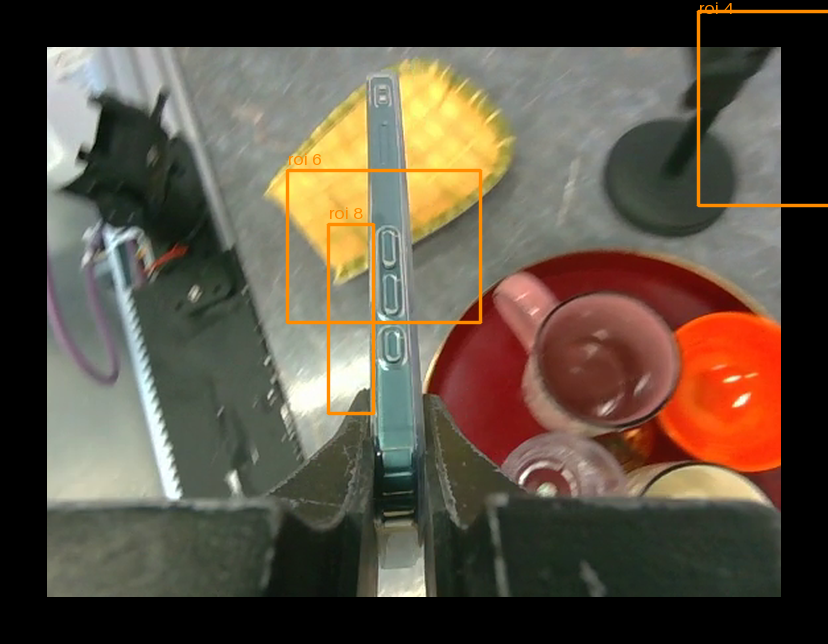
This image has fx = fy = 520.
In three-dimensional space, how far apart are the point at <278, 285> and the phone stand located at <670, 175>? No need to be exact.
14 in

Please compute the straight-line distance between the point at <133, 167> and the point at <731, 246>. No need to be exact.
20 in

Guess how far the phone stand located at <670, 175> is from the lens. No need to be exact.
18 in

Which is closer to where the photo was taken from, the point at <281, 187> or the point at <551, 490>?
The point at <551, 490>

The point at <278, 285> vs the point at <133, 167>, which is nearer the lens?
The point at <133, 167>

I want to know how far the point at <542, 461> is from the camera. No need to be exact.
16 in

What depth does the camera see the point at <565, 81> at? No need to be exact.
20 in

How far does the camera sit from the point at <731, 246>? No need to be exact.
18 in

